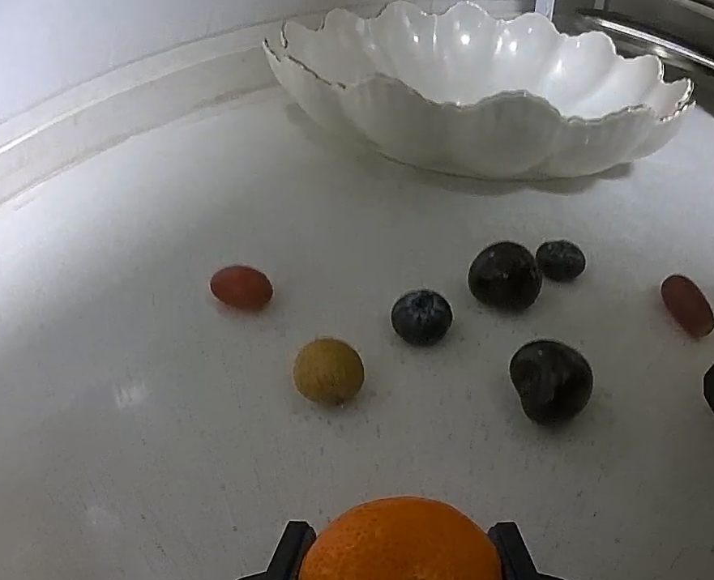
Question: The surface at x=607, y=372 vs the surface at x=87, y=543: is the first one farther from the camera? Return a boolean.
Answer: True

Question: The surface at x=457, y=352 vs the surface at x=415, y=49: is the first one farther from the camera? Return a boolean.
Answer: False

Question: The surface at x=651, y=95 vs the surface at x=611, y=211: is the first one farther from the camera? Return a boolean.
Answer: True

Question: Give me the range from the camera to the surface at x=671, y=478. Use mm.
Answer: 134 millimeters.

Question: I'd like to know the distance between the surface at x=457, y=352 and the surface at x=611, y=211. Use mm.
Answer: 149 millimeters.

